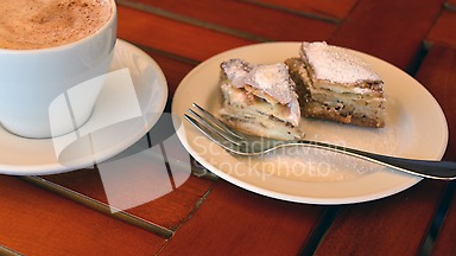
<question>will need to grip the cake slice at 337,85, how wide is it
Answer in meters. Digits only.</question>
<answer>0.047</answer>
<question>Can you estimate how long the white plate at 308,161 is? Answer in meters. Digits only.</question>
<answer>0.161</answer>
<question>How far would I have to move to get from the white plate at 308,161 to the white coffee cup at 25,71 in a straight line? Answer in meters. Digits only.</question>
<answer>0.173</answer>
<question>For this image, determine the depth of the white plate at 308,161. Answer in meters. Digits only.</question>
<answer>0.557</answer>
